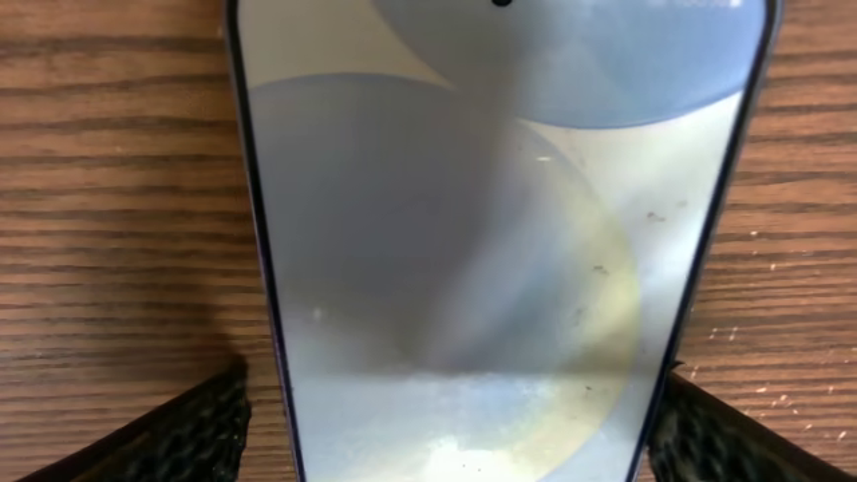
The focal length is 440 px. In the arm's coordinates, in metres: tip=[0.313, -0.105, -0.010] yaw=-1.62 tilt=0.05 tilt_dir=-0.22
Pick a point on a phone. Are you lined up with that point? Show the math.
Phone: at (492, 139)
Spot straight below the gripper: (425, 395)
Offset right in the image ~ 0.010 m
Offset up in the image ~ 0.057 m
Image right, in the arm's axes = (cos(yaw), sin(yaw)) = (cos(-1.62), sin(-1.62)) = (-0.049, -0.999)
Image up, in the arm's axes = (-sin(yaw), cos(yaw)) = (0.999, -0.049)
Move = offset right * image right + offset up * image up = 0.010 * (-0.049, -0.999) + 0.057 * (0.999, -0.049) = (0.056, -0.013) m
Goal = tip + move = (0.313, -0.105) + (0.056, -0.013) = (0.369, -0.118) m
Distance to move = sqrt(0.056**2 + (-0.013)**2) = 0.057 m
Lined up (within 0.02 m)? 0.057 >= 0.02, so no
